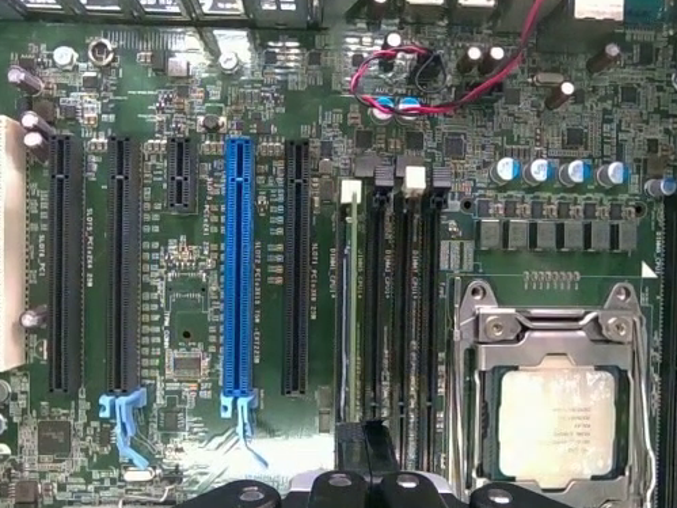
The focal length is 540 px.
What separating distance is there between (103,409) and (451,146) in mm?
155

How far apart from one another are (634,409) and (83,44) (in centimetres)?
24.4

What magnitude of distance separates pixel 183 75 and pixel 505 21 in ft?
0.38

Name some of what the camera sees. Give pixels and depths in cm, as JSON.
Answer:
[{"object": "motherboard", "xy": [190, 334], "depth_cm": 19.4}, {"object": "processor socket", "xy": [558, 421], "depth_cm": 19.3}]

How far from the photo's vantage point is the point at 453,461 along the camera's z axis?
19.5 centimetres

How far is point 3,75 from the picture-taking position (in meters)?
0.19

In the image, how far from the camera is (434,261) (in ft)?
0.64

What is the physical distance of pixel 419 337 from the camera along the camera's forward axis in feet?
0.64

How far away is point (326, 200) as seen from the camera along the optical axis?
0.20m

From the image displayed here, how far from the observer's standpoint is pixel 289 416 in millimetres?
195

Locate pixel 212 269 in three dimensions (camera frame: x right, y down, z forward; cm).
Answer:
(-4.6, 0.6, 19.5)

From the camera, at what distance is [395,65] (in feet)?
0.65

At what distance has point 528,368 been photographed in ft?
0.63

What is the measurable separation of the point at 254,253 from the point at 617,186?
0.14 m

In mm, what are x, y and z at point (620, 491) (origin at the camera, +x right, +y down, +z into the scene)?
(106, 89, 195)
